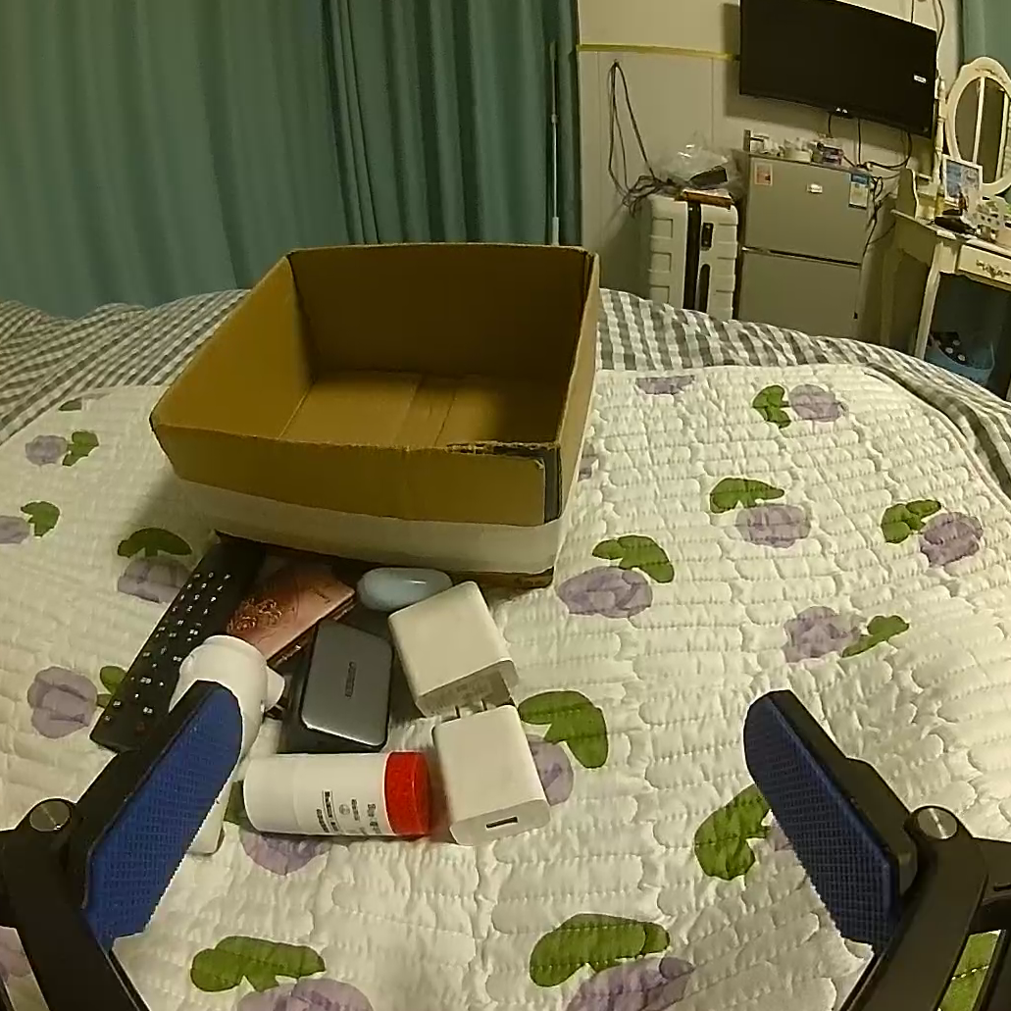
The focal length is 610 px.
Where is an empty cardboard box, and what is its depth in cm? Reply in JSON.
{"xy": [399, 483], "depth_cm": 27.2}
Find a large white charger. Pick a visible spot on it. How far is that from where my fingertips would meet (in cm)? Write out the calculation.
Where the fingertips would meet: at (501, 681), depth ≈ 12.9 cm
Large white charger: at (448, 645), depth ≈ 28.1 cm
Ahead = object depth - fingertip depth = 28.1 - 12.9 = 15.2 cm
Right of the fingertips ≈ -2.4 cm
Down from the fingertips ≈ 2.5 cm
Straight-line distance = sqrt(ahead^2 + right^2 + down^2) = sqrt(15.2^2 + (-2.4)^2 + 2.5^2) = 15.6 cm
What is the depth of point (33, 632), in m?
0.271
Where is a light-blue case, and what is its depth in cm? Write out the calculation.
Pixel: (404, 586)
Edge pixels: (356, 590), (443, 590)
Apparent size = 443 - 356 = 87 px
True size ≈ 4.5 cm
Depth = focal length * true size / apparent size = 610 * 4.5 / 87 = 31.6 cm
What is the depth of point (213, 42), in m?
1.166
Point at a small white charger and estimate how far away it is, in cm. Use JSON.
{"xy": [494, 773], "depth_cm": 23.0}
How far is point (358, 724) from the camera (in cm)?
25.0
